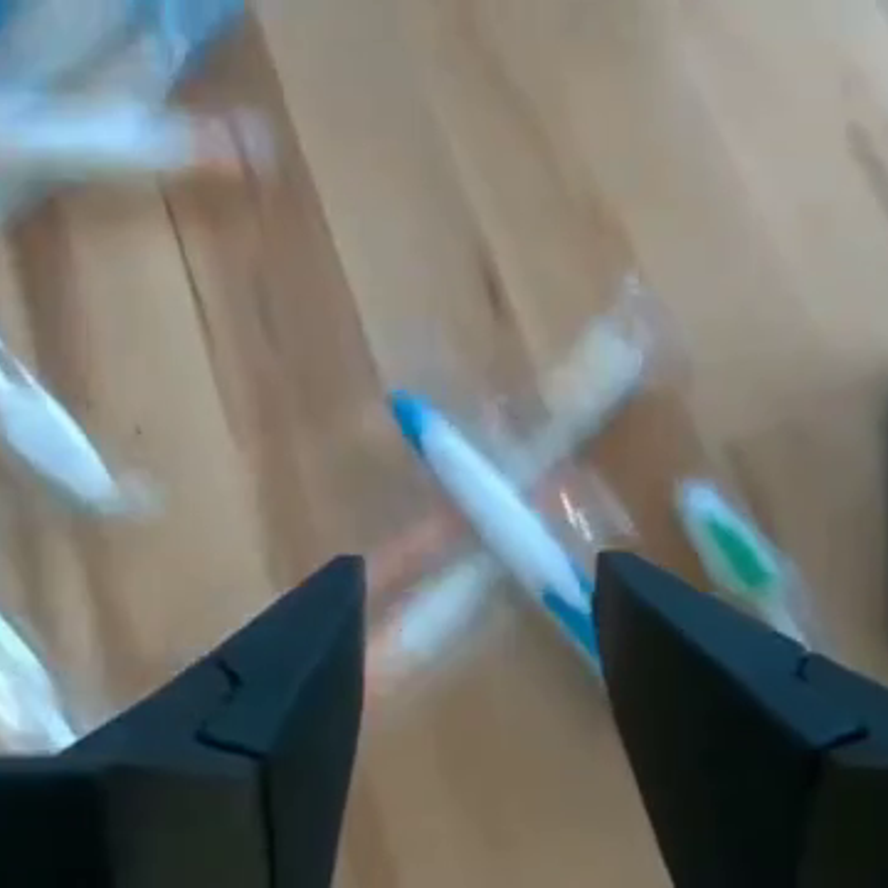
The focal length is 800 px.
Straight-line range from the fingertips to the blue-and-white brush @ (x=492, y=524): 3.9in.
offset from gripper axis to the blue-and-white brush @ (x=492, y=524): Right 0.3in, then down 1.5in.
